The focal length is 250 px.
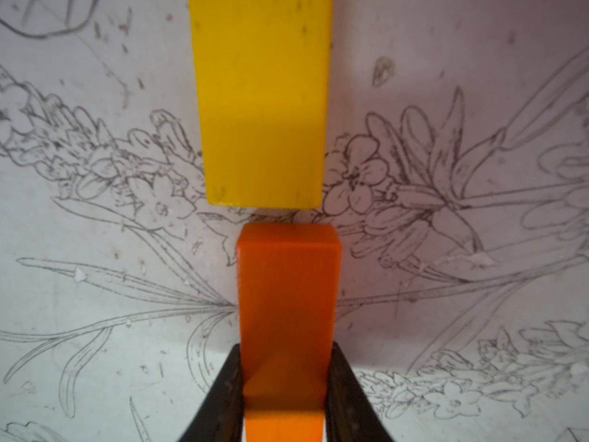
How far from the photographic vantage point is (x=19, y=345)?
106 mm

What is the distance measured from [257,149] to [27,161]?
0.08 metres

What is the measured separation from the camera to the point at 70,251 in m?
0.09

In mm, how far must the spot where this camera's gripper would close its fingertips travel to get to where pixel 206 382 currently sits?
42

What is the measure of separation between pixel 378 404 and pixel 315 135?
10.9 centimetres

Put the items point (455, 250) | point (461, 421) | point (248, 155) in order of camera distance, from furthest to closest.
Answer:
point (461, 421) → point (455, 250) → point (248, 155)

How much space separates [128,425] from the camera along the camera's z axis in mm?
121

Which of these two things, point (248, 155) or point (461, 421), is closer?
point (248, 155)

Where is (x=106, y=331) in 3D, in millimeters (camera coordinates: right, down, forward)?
(-79, 43, 101)

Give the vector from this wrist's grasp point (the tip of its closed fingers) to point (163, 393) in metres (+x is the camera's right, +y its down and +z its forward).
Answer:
(-0.057, 0.024, 0.016)

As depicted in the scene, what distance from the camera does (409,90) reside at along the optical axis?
0.07 meters

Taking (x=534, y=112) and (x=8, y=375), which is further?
(x=8, y=375)

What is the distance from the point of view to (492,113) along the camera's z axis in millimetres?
70

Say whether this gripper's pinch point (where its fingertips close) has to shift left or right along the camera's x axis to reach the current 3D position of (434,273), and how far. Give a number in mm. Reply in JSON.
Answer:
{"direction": "right", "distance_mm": 51}

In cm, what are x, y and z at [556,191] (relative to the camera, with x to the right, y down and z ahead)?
(7.7, -0.8, 7.6)

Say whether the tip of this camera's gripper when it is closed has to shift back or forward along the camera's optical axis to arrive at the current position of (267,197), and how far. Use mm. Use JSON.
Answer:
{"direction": "back", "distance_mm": 31}

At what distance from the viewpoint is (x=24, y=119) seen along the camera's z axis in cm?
7.4

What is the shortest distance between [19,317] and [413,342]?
0.531 feet

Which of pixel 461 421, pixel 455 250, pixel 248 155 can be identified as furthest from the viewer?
pixel 461 421

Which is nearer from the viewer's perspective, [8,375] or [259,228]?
[259,228]

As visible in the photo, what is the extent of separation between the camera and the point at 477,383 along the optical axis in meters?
0.10

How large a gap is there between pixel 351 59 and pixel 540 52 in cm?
4.8

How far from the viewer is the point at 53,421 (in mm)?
122

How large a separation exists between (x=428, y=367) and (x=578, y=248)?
0.06 meters

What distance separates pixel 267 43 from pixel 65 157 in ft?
0.24

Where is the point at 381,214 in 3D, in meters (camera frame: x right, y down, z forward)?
(0.028, -0.002, 0.081)

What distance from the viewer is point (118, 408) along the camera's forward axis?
0.12 metres
